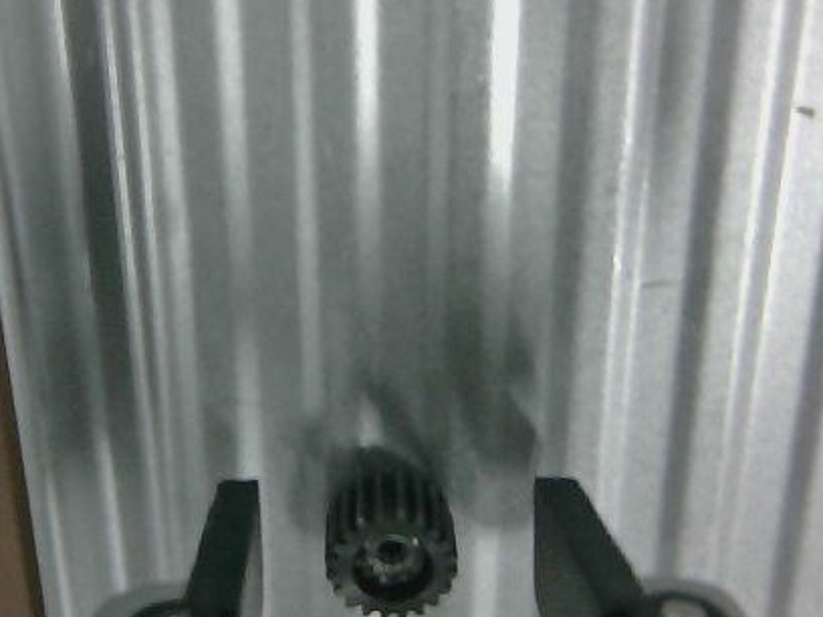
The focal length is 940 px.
Find the distance between the small black toothed gear and the camera. 153 millimeters.
How wide should I open the fingers to get around the small black toothed gear? 20 millimeters.
